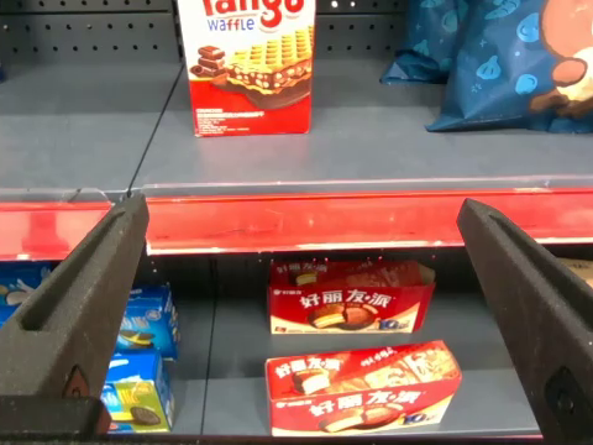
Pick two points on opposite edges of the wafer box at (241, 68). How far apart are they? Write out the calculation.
Actual size ≈ 10.1 cm
Endpoints: (187, 68), (311, 68)
Size in the image = 311 − 187 = 124 px
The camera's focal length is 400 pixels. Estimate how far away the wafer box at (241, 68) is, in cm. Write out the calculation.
Depth = focal length × actual size / size in the image = 400 × 10.1 / 124 = 32.6 cm
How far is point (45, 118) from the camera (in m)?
0.384
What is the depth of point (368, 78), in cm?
46.6
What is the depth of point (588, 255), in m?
0.651
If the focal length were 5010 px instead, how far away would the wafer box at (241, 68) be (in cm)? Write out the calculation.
Depth = focal length × actual size / size in the image = 5010 × 10.1 / 124 = 408.1 cm
